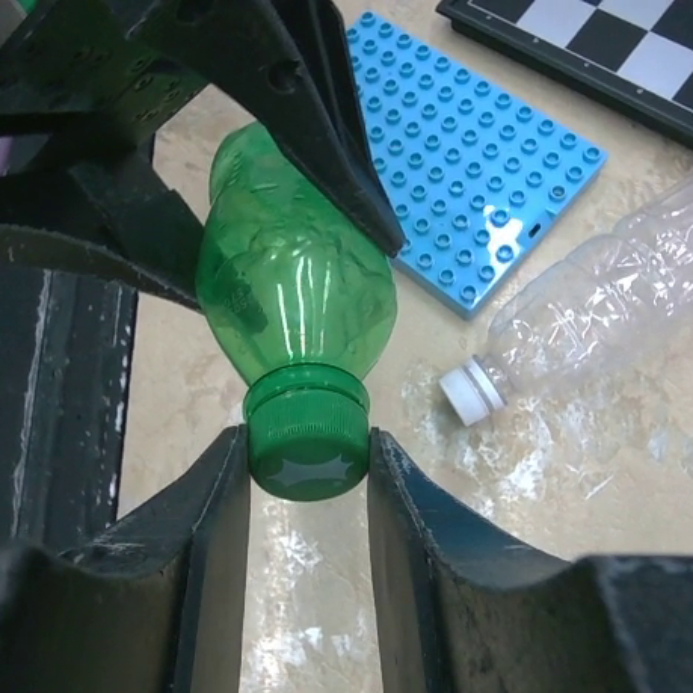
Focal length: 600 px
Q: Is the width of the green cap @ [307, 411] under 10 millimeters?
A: No
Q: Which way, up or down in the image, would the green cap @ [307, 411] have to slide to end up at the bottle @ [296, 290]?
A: up
